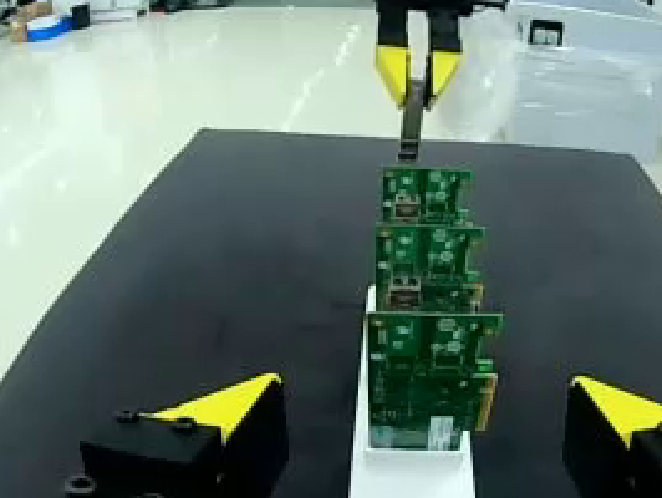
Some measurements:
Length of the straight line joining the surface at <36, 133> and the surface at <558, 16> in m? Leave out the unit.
2.99
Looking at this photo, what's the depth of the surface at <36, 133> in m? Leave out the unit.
2.82
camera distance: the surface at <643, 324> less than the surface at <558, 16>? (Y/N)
Y
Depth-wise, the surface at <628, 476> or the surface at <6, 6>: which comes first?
surface at <628, 476>
